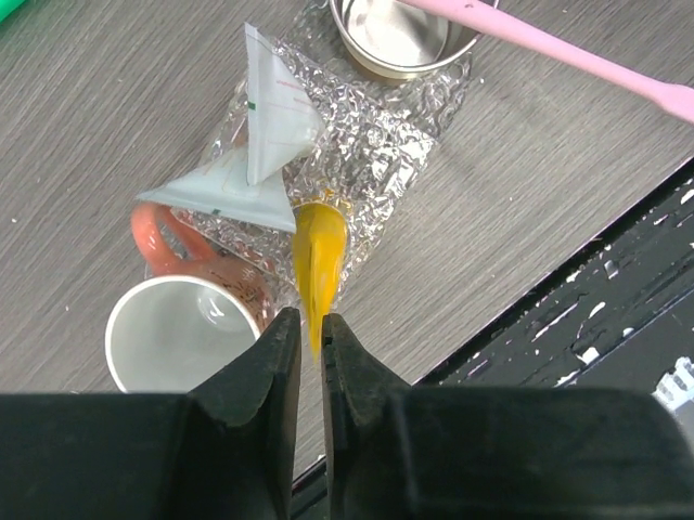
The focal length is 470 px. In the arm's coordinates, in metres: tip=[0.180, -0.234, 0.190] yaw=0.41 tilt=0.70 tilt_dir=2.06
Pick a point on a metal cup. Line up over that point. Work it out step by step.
Metal cup: pixel (403, 42)
Spot straight below the gripper: (329, 245)
Error right in the picture ≈ 0.045 m
Error up in the picture ≈ 0.129 m
Picture right, in the arm's axes = (cos(yaw), sin(yaw)) = (cos(0.41), sin(0.41)) = (0.917, 0.399)
Picture up, in the arm's axes = (-sin(yaw), cos(yaw)) = (-0.399, 0.917)
Move = error right * picture right + error up * picture up = 0.045 * (0.917, 0.399) + 0.129 * (-0.399, 0.917) = (-0.010, 0.136) m
Target = tip + move = (0.180, -0.234) + (-0.010, 0.136) = (0.170, -0.098) m
Distance to move = sqrt((-0.010)^2 + 0.136^2) = 0.136 m
Lined up before the move (within 0.02 m)? 0.136 >= 0.02, so no
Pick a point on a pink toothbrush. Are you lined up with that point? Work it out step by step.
Pink toothbrush: pixel (691, 105)
Spot straight below the gripper: (329, 245)
Error right in the picture ≈ 0.129 m
Error up in the picture ≈ 0.071 m
Picture right, in the arm's axes = (cos(yaw), sin(yaw)) = (cos(0.41), sin(0.41)) = (0.917, 0.399)
Picture up, in the arm's axes = (-sin(yaw), cos(yaw)) = (-0.399, 0.917)
Move = error right * picture right + error up * picture up = 0.129 * (0.917, 0.399) + 0.071 * (-0.399, 0.917) = (0.090, 0.117) m
Target = tip + move = (0.180, -0.234) + (0.090, 0.117) = (0.270, -0.117) m
Distance to move = sqrt(0.090^2 + 0.117^2) = 0.148 m
Lined up (within 0.02 m)? 0.148 >= 0.02, so no
